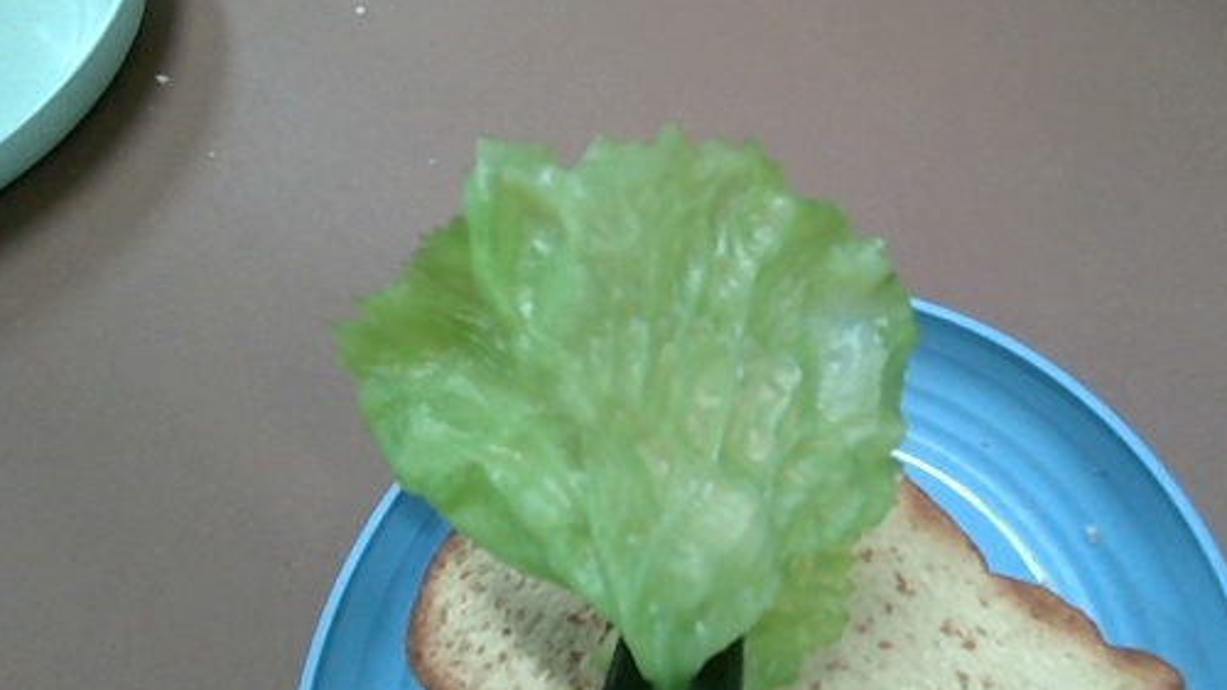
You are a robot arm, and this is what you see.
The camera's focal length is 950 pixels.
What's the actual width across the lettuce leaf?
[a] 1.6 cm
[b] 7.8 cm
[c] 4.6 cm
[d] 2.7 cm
b
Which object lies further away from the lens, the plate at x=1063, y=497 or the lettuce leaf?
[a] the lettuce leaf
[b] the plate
b
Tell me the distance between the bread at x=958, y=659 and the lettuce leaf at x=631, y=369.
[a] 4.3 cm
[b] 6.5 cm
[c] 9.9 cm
c
